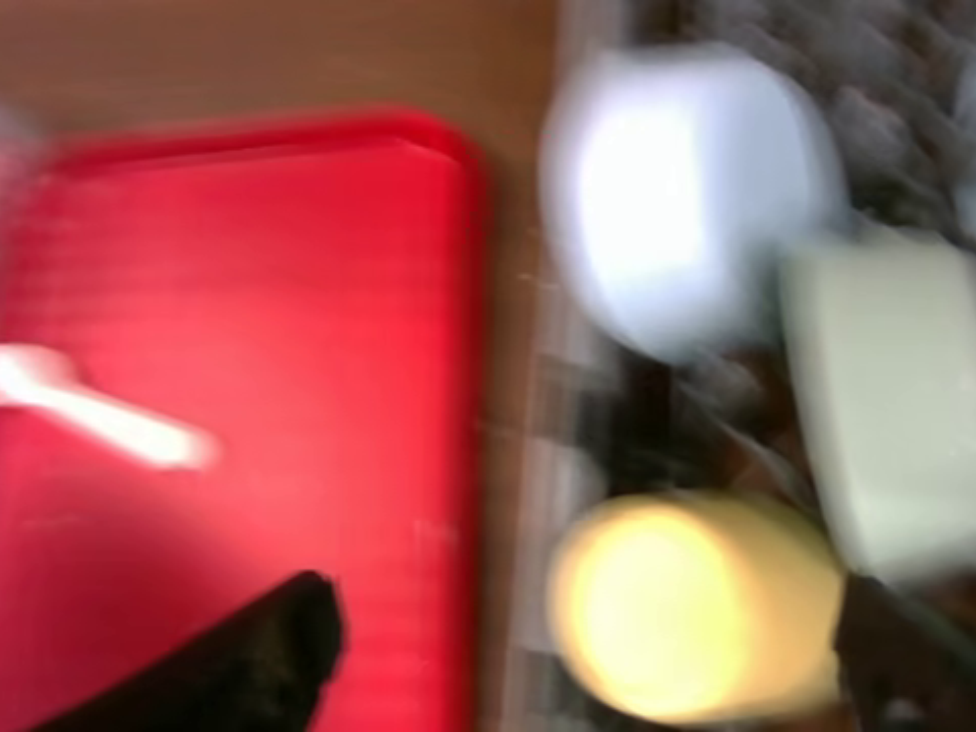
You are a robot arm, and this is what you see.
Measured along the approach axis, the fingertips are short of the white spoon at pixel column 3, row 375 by 25.5cm.
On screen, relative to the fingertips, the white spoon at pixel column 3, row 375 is higher.
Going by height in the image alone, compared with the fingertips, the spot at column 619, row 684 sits lower.
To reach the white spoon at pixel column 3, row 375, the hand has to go left.
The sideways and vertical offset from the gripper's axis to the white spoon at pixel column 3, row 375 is 32.7cm left and 8.5cm down.
